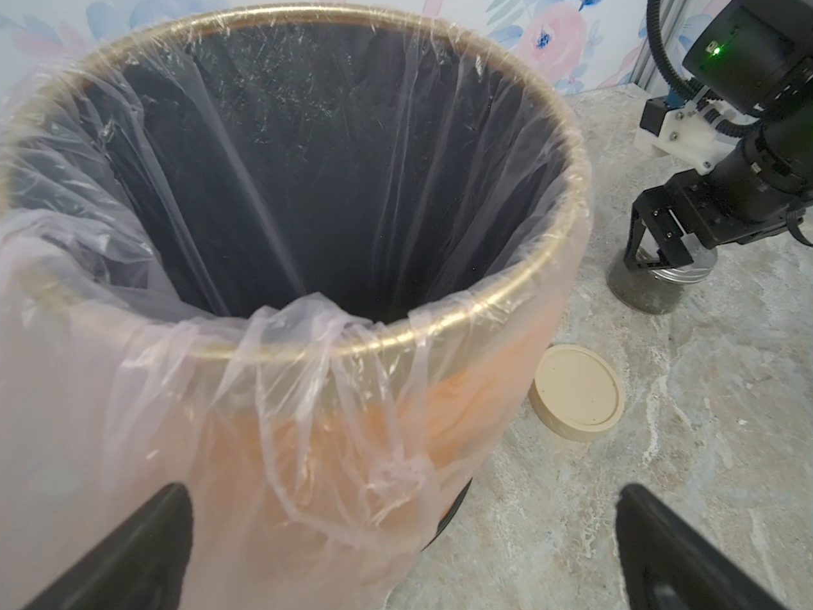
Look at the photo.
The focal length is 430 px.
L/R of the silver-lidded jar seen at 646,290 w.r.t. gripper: right
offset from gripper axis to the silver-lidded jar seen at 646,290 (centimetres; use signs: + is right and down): [24, 14]
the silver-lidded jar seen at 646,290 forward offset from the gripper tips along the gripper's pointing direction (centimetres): 31
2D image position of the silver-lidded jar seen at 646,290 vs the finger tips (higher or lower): higher
